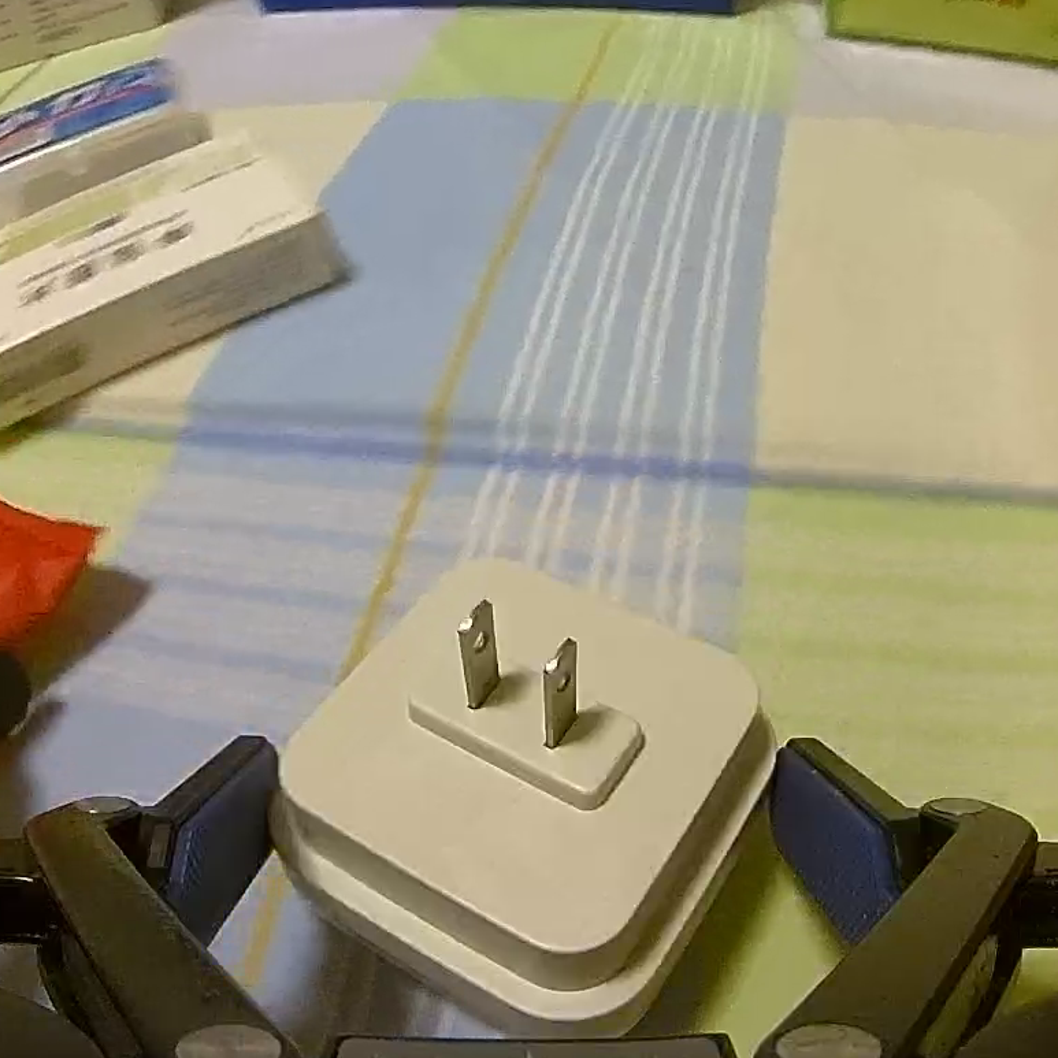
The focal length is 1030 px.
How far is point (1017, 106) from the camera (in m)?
0.329
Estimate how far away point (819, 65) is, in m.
0.356
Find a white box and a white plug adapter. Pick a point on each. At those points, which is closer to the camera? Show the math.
White box: pixel (145, 264), depth ~ 26.1 cm
White plug adapter: pixel (518, 795), depth ~ 12.1 cm
Depths: 12.1 < 26.1
Closer: white plug adapter
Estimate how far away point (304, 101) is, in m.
0.369
